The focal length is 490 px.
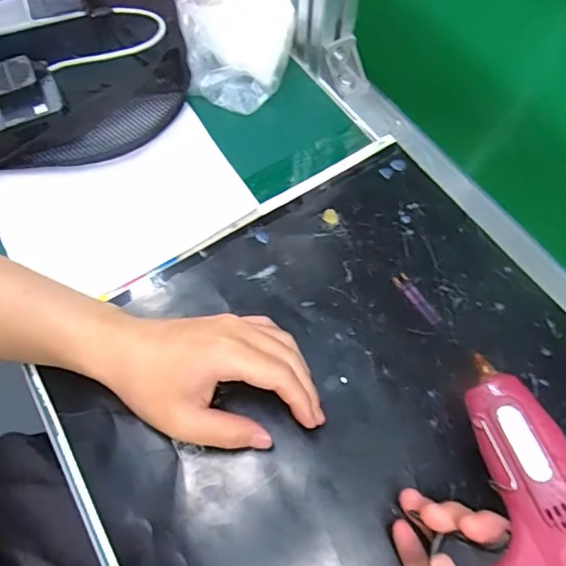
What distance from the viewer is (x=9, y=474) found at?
47.1 cm

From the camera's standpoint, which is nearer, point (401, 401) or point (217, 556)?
point (217, 556)

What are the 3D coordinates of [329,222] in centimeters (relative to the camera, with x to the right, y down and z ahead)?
(4.0, -5.3, 41.7)

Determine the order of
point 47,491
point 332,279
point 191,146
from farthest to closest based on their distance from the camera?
point 191,146
point 47,491
point 332,279

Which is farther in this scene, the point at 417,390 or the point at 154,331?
the point at 417,390

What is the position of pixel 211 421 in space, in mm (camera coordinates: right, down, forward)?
(-44, 83, 309)

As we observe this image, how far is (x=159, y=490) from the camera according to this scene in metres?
0.338

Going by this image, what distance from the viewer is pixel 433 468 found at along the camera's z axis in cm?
34.3

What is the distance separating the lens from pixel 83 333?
31.3 cm

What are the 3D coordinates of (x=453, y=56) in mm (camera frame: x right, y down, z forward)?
(285, -379, 789)

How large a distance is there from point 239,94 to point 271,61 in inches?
1.74

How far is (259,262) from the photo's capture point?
40.4cm

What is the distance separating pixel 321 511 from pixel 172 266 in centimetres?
20.8

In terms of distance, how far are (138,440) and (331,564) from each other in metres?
0.148

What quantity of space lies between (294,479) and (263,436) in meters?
0.041

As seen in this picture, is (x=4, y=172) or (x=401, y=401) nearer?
(x=401, y=401)

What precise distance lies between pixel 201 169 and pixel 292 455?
17.27 inches

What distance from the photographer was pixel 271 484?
1.112ft

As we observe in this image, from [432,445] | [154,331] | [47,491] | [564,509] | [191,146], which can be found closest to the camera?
[564,509]

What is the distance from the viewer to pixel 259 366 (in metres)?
0.302

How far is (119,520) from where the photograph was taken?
1.080 ft

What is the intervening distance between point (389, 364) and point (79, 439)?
0.223 m

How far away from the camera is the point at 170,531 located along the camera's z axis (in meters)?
0.328
